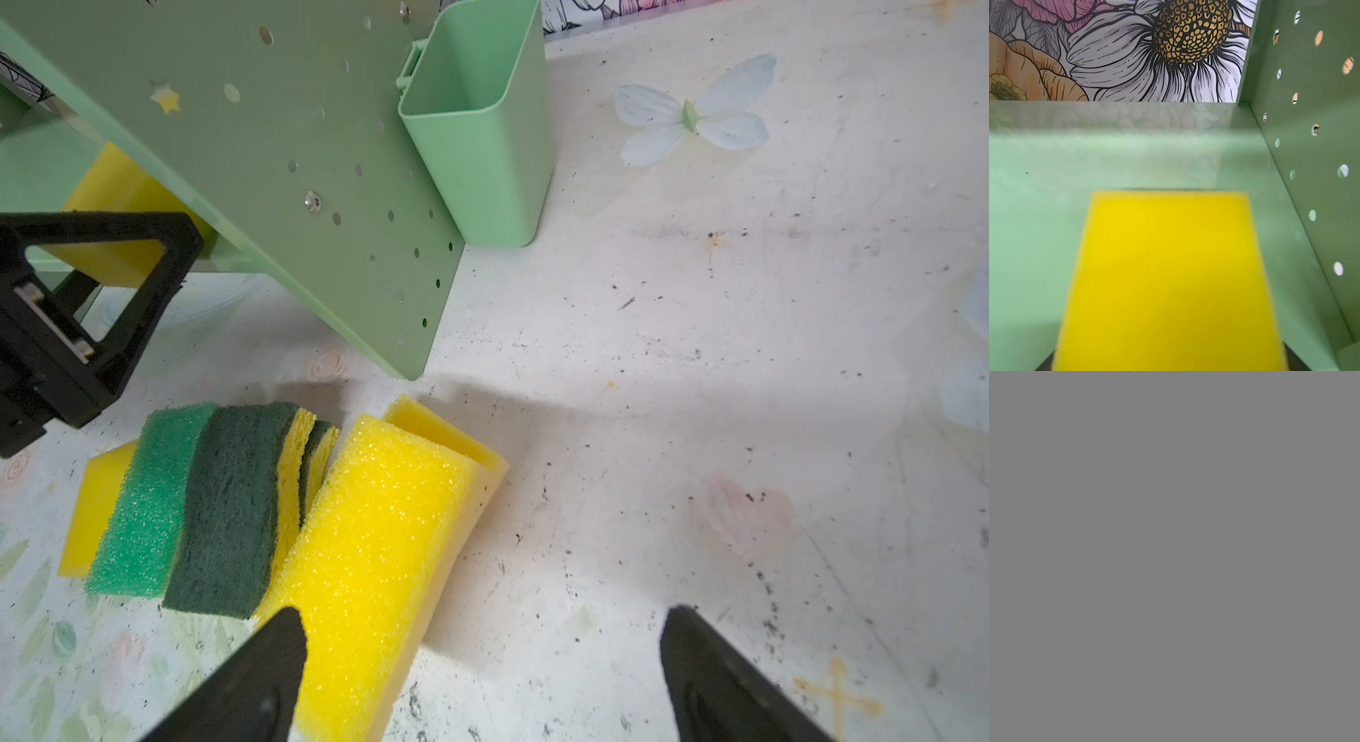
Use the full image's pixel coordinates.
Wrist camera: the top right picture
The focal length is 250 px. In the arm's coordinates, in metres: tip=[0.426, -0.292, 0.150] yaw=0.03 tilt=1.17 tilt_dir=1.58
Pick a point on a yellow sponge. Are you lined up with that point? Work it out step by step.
Yellow sponge: pixel (1164, 289)
Spot straight below the gripper: (1170, 360)
Error right in the picture: about -0.004 m
Error up in the picture: about 0.014 m
Picture right, in the arm's axes = (cos(yaw), sin(yaw)) = (cos(0.03), sin(0.03)) = (1.000, 0.030)
Picture up, in the arm's axes = (-sin(yaw), cos(yaw)) = (-0.030, 1.000)
Move = error right * picture right + error up * picture up = -0.004 * (1.000, 0.030) + 0.014 * (-0.030, 1.000) = (-0.004, 0.014) m
New position = tip + move = (0.426, -0.292) + (-0.004, 0.014) = (0.422, -0.278) m
Distance to move = sqrt((-0.004)^2 + 0.014^2) = 0.015 m
Lined up (within 0.02 m)? 0.015 < 0.02, so yes
